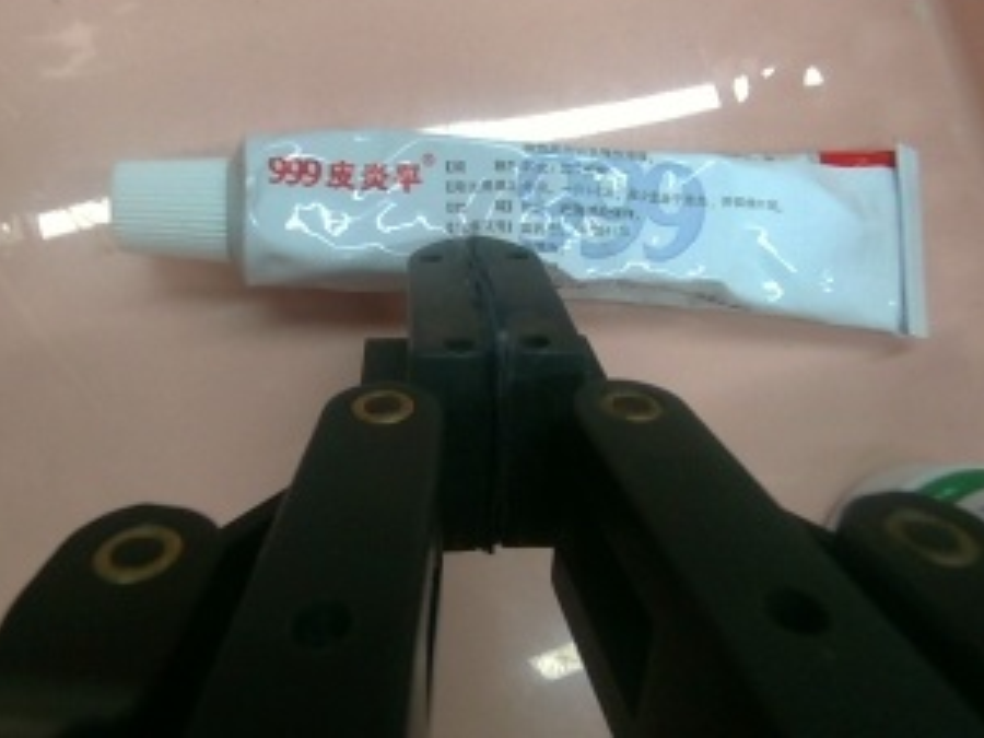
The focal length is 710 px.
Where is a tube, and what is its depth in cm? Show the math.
Position in the image: (651, 227)
Opposite edges: (115, 215), (921, 243)
Size in pixels = √((921 − 115)² + (243 − 215)²) = 806 px
Actual size ≈ 13.1 cm
Distance from the camera = focal length × actual size / size in pixels = 710 × 13.1 / 806 = 11.5 cm
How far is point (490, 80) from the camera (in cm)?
12.4
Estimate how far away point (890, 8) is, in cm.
13.5
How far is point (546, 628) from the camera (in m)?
0.116
